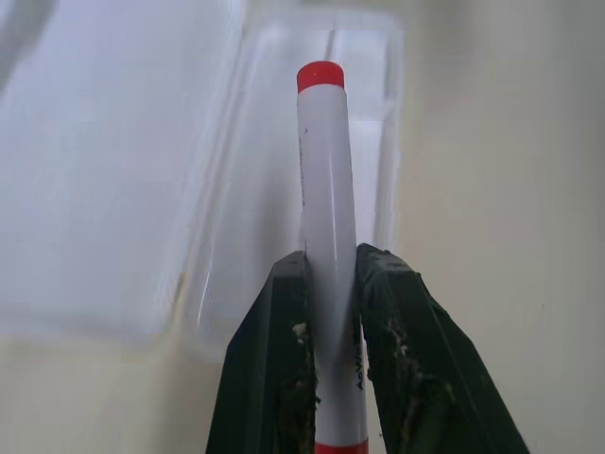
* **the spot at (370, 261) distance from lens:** 86 mm
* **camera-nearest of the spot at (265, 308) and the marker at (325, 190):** The spot at (265, 308)
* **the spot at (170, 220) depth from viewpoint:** 179 mm
